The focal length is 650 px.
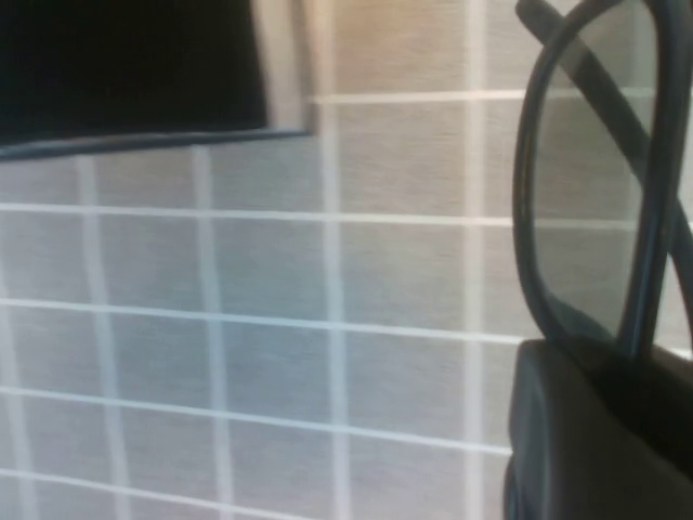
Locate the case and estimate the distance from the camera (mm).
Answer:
[131,64], 206 mm

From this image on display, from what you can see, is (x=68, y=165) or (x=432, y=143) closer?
(x=432, y=143)

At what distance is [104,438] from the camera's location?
0.901 feet

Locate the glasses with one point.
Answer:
(590, 173)

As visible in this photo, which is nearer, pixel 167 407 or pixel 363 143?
pixel 363 143

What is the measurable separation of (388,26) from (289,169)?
2.25 inches

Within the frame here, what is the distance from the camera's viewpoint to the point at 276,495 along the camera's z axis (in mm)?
258

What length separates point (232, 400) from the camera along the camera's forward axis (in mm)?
255

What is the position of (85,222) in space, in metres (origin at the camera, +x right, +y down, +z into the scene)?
(-0.100, -0.020, 0.255)

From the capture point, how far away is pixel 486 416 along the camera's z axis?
0.229 m

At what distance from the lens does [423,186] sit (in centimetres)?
22.0

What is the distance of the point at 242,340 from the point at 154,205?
2.38 inches

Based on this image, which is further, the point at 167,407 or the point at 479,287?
the point at 167,407

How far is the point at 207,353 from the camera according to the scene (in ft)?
0.832

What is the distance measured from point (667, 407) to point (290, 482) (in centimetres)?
18.1

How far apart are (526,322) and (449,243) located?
3.7cm

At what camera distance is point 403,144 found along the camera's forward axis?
0.219 metres

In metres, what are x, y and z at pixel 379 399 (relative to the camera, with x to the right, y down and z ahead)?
(0.013, 0.045, 0.239)

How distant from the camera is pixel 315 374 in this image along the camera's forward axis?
0.798 feet
